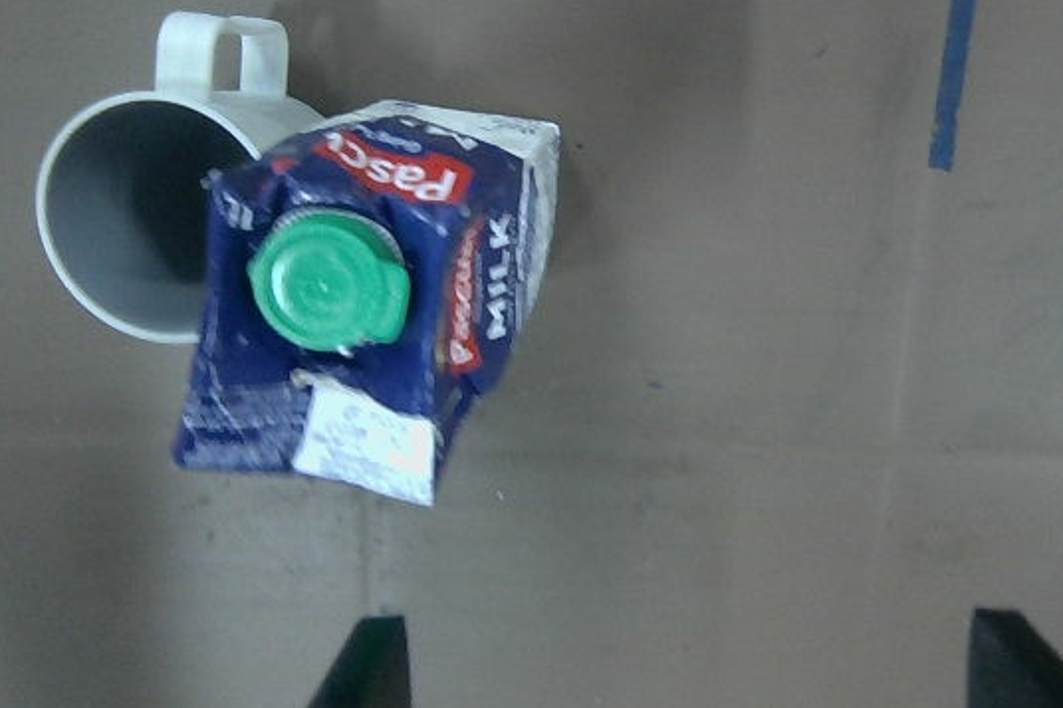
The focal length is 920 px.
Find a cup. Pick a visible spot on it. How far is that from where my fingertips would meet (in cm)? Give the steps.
Where the fingertips would meet: at (684, 642), depth: about 16.0 cm
Cup: at (125, 217), depth: about 33.4 cm
Forward = object depth - fingertip depth = 33.4 - 16.0 = 17.4 cm
Right of the fingertips: about -19.2 cm
Down from the fingertips: about -8.9 cm
Distance = sqrt(forward^2 + right^2 + down^2) = sqrt(17.4^2 + (-19.2)^2 + (-8.9)^2) = 27.4 cm
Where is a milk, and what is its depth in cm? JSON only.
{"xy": [363, 314], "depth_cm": 21.4}
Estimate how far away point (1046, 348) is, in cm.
41.6
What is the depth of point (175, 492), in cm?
43.5
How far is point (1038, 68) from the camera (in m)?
0.382
